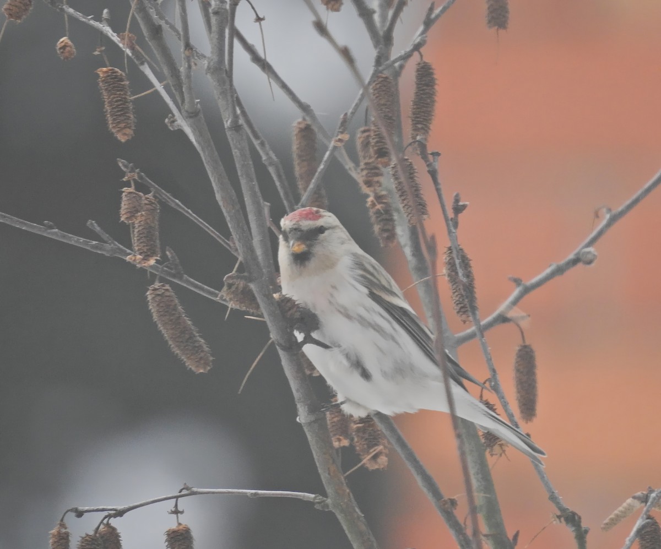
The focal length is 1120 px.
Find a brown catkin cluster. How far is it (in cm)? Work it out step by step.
Location: (423, 101)
Endpoints: (417, 148), (426, 60)
Size in pixels = √((426 − 417)² + (148 − 60)²) = 88 px
Actual size ≈ 2.8 cm
Distance from the camera = focal length × actual size / size in pixels = 1120 × 2.8 / 88 = 35.6 cm
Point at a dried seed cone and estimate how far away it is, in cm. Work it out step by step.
Location: (386, 114)
Endpoints: (380, 165), (384, 74)
Size in pixels = √((384 − 380)² + (165 − 74)²) = 91 px
Actual size ≈ 2.9 cm
Distance from the camera = focal length × actual size / size in pixels = 1120 × 2.9 / 91 = 35.7 cm
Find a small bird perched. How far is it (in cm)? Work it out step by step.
Location: (371, 330)
Endpoints: (280, 223), (540, 463)
Size in pixels = √((540 − 280)² + (463 − 223)²) = 354 px
Actual size ≈ 13.0 cm
Distance from the camera = focal length × actual size / size in pixels = 1120 × 13.0 / 354 = 41.1 cm
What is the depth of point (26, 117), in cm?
56.4
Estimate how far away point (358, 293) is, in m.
0.41
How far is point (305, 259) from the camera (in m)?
0.41
